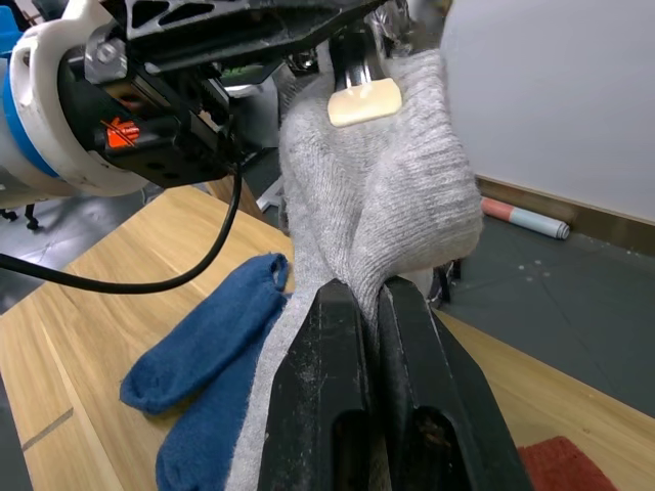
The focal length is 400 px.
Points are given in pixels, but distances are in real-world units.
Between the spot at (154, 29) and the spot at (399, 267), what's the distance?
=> around 9.5 cm
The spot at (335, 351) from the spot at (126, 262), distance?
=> around 45.5 cm
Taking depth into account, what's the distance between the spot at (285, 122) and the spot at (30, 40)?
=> around 9.2 cm
